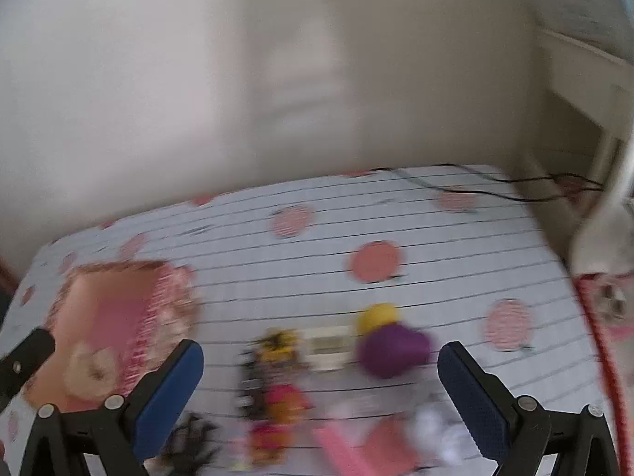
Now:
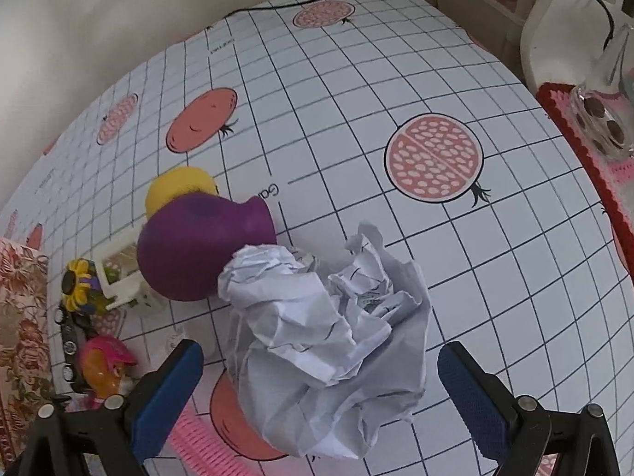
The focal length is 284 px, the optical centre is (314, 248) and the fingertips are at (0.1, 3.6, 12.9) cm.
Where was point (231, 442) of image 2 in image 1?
[369, 466]
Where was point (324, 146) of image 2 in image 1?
[453, 309]
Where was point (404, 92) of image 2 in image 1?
[500, 282]
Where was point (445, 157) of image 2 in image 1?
[513, 326]
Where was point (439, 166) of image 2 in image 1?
[509, 332]
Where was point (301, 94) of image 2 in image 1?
[444, 269]
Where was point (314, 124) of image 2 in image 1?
[449, 293]
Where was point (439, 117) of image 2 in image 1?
[515, 302]
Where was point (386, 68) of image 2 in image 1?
[493, 261]
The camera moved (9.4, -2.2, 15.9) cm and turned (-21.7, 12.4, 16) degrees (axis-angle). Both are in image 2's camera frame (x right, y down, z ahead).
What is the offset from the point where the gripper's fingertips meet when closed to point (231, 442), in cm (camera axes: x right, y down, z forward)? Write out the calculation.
Match in image 1: (369, 466)
Lens distortion: too large to triangulate
Depth by eye: about 14.2 cm
Right of the camera: about -5.2 cm
Down from the camera: about 12.2 cm
From the fingertips = (right, down, depth) - fingertips = (-5.2, 12.2, 14.2) - (0.1, 3.6, 12.9) = (-5.3, 8.6, 1.3) cm
If I closed now, would that point be between the fingertips? no
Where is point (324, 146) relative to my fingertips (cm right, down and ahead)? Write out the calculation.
Match in image 1: (453, 309)
Lens distortion: too large to triangulate
Depth by eye: about 18.4 cm
Right of the camera: about 0.7 cm
Down from the camera: about -6.9 cm
From the fingertips = (right, down, depth) - fingertips = (0.7, -6.9, 18.4) - (0.1, 3.6, 12.9) = (0.6, -10.5, 5.5) cm
If I closed now, would that point be between the fingertips? no
